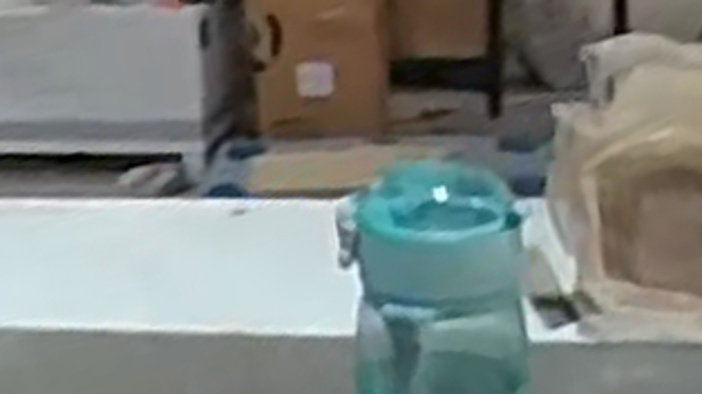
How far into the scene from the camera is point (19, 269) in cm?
124.0

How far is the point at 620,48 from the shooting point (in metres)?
1.251

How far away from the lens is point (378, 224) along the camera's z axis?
70.1 centimetres

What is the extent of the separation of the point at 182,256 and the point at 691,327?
0.390m

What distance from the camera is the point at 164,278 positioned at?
1.235 meters

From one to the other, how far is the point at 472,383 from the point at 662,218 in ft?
1.179

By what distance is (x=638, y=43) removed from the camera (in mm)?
1244

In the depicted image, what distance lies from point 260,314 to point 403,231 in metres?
0.521

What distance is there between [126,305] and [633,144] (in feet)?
1.317

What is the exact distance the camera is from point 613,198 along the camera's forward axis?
104.1 centimetres

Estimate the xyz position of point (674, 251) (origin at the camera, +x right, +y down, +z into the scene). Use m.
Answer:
(0.191, 0.033, 1.036)

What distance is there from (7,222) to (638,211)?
481 millimetres

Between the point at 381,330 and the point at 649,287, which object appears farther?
the point at 649,287

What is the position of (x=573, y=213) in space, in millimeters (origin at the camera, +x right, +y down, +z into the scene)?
(134, 11, 1052)

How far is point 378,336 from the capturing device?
700 millimetres

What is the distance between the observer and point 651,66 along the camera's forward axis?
1.221 metres

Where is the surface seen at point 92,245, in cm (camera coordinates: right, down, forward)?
(-19.1, 3.5, 125.2)

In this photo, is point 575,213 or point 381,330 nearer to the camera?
point 381,330

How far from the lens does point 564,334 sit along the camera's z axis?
1061mm

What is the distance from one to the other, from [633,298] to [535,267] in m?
0.126
